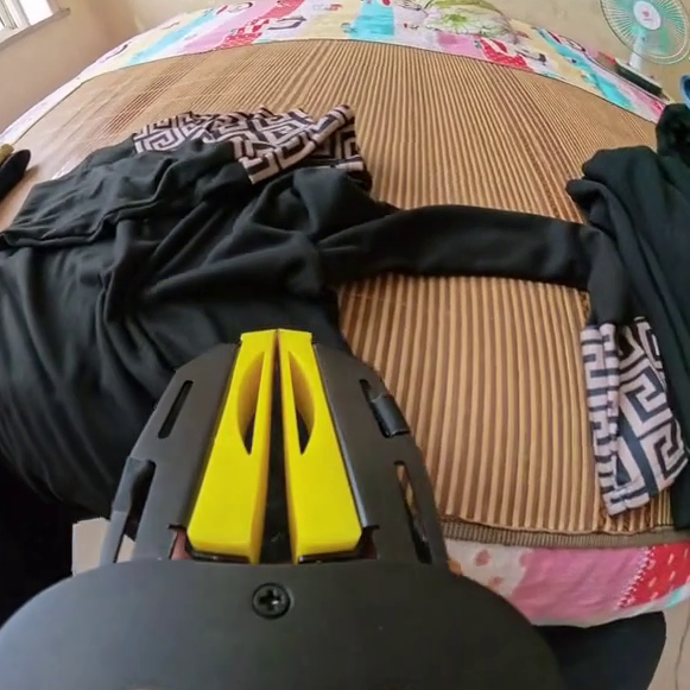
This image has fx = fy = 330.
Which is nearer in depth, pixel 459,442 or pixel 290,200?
Pixel 459,442.
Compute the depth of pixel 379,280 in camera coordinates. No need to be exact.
27 cm.
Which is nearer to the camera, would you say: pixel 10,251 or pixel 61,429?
Pixel 61,429.
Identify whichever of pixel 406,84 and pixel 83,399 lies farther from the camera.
Pixel 406,84.
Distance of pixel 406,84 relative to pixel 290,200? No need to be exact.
42 cm.
